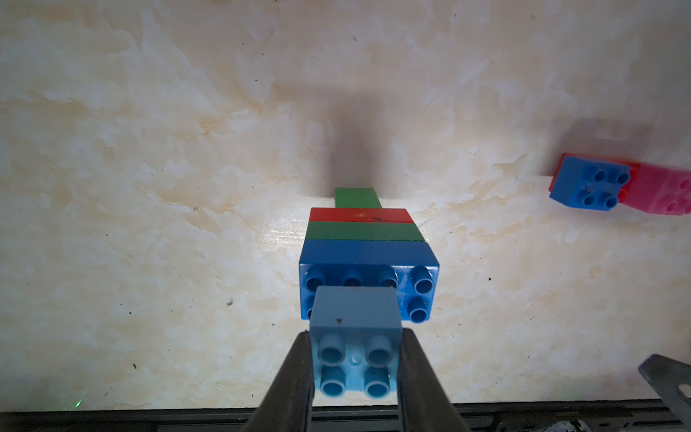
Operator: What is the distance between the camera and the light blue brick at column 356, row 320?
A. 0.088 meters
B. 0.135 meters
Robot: A.
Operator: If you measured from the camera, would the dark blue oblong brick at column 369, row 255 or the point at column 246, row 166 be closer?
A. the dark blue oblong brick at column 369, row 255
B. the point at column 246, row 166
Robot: A.
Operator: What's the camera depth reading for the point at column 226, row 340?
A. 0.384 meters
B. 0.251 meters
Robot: B.
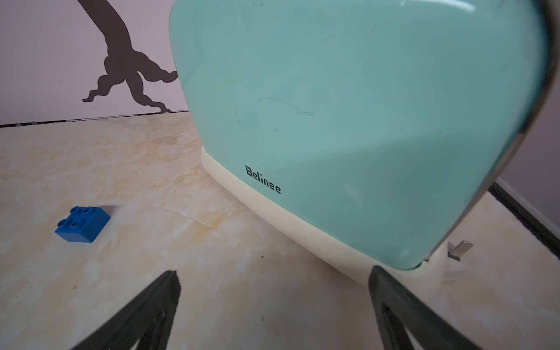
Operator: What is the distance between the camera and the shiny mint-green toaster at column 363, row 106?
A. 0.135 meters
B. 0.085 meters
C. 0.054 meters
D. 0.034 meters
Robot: B.
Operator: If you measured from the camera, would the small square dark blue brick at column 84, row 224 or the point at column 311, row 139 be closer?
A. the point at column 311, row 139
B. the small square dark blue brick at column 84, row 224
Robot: A.
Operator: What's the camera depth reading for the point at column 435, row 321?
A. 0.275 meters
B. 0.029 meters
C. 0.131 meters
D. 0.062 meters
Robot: D.
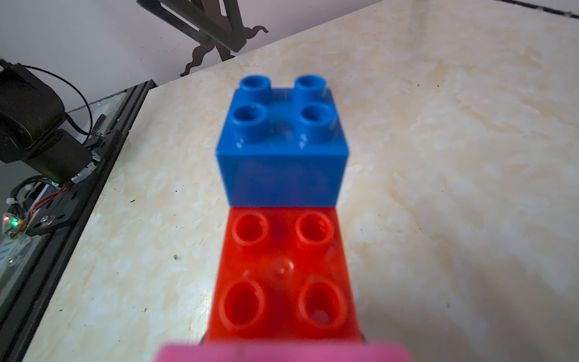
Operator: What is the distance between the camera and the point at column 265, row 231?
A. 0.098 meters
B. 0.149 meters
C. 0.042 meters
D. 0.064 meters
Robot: D.
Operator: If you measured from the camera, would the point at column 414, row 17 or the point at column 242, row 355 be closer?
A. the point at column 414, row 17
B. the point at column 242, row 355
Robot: B.
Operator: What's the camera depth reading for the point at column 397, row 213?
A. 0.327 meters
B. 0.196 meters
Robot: B.
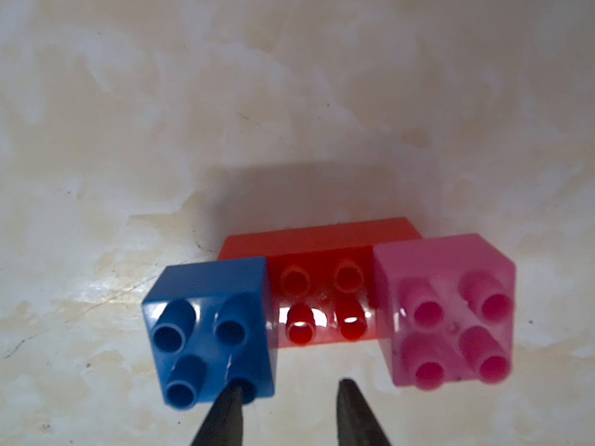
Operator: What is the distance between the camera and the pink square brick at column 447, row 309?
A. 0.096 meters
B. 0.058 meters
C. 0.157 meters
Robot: A.
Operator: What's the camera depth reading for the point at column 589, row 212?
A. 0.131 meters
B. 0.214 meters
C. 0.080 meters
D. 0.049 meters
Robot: A.
